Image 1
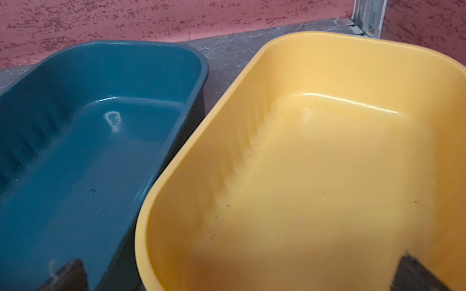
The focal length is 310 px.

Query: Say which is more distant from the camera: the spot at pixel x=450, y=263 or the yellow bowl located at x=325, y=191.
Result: The yellow bowl located at x=325, y=191.
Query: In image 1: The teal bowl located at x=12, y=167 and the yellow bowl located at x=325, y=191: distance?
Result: About 10.0 inches.
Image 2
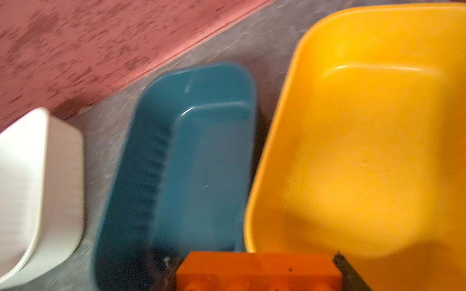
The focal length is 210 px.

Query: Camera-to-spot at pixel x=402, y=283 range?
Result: About 6.1 inches.
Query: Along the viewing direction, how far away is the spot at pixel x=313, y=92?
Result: About 9.5 inches.
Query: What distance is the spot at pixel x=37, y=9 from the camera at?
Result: About 12.7 inches.
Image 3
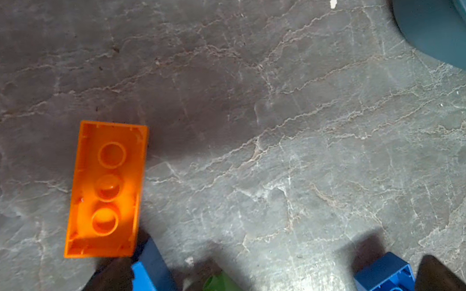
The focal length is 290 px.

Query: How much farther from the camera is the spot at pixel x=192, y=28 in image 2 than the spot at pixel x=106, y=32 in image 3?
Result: 8.4 inches.
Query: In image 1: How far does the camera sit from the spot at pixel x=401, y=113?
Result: About 11.0 inches.
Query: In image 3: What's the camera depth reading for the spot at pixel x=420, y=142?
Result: About 7.9 inches.
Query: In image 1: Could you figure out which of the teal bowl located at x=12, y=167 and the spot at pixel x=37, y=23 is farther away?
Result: The spot at pixel x=37, y=23.
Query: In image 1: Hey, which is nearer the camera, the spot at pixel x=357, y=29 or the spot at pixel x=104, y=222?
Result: The spot at pixel x=104, y=222.
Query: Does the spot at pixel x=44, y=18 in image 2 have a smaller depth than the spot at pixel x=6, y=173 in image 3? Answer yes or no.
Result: No.
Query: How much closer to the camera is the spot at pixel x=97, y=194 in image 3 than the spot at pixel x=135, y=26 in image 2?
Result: 7.8 inches.
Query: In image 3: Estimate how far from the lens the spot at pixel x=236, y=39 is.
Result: About 7.1 inches.
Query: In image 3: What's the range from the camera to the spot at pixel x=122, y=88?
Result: About 6.9 inches.
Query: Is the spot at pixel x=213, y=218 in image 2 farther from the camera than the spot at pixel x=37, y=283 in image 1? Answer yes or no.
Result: Yes.
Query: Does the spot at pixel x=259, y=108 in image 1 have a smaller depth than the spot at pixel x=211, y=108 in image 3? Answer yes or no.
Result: No.
